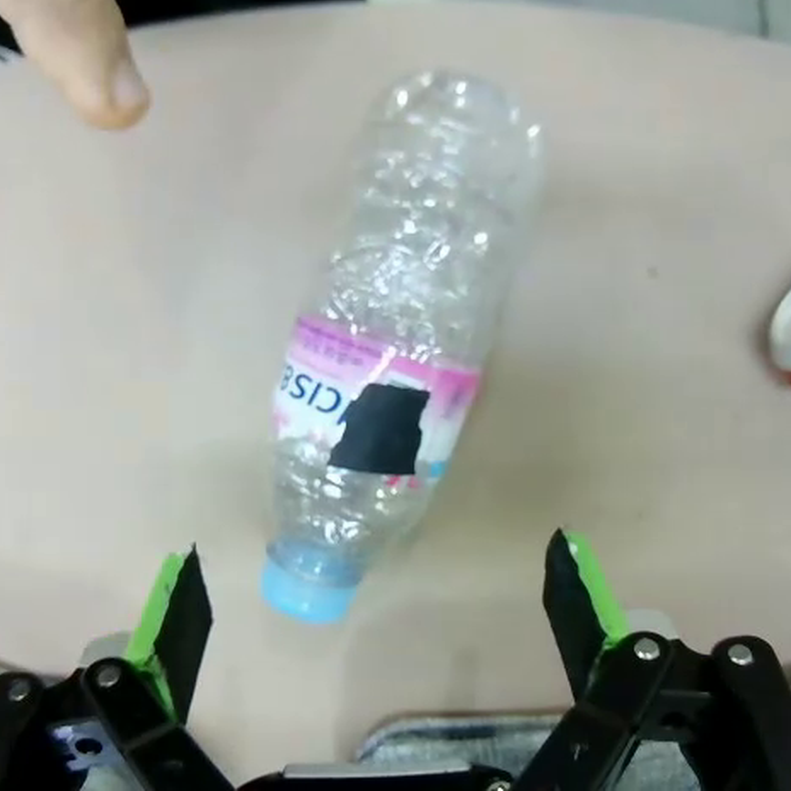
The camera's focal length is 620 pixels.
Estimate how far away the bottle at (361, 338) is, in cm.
17.2
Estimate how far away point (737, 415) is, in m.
0.20
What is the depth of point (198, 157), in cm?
20.5
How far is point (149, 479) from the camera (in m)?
0.23
